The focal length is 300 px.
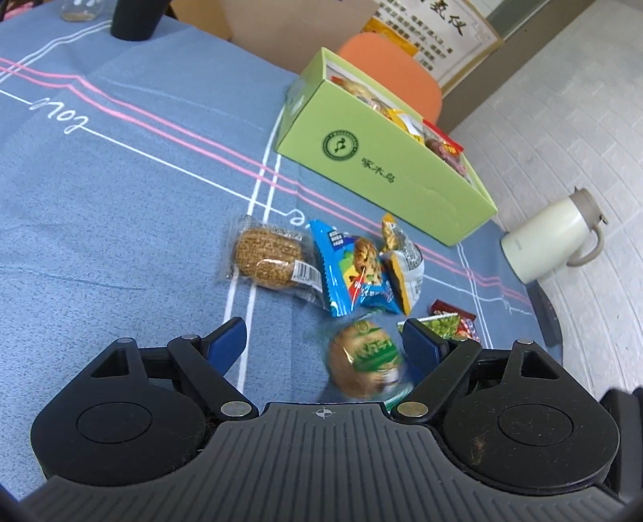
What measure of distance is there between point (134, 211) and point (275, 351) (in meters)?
0.124

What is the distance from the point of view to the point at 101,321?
116 millimetres

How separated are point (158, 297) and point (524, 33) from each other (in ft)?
4.500

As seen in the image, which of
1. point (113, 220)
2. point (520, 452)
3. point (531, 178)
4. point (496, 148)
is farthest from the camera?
point (496, 148)

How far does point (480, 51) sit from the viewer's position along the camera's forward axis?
0.847 metres

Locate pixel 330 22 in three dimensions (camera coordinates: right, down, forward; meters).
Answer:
(0.011, -0.638, 0.650)

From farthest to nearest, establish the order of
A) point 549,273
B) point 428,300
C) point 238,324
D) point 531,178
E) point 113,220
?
1. point 531,178
2. point 549,273
3. point 428,300
4. point 113,220
5. point 238,324

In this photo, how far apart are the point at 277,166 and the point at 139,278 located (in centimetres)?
17.2

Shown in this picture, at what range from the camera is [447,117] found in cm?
109.6

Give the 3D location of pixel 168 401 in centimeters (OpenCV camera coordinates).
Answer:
(-3.8, 3.6, 5.9)

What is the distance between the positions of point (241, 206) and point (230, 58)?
0.965 ft

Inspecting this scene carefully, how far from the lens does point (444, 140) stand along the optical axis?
373mm

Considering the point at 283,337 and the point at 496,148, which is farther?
the point at 496,148

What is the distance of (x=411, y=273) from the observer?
247 mm

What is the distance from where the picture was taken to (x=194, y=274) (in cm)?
16.6

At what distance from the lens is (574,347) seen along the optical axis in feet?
1.591

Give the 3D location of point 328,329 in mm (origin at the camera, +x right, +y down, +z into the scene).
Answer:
(1, 52, 204)

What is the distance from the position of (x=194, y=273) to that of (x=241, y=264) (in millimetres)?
30

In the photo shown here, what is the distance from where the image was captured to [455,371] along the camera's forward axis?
0.076m

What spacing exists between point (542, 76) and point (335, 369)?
1223 millimetres

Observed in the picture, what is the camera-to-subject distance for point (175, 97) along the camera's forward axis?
23.9 cm

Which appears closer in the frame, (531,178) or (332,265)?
(332,265)

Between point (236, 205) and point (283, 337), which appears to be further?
point (236, 205)
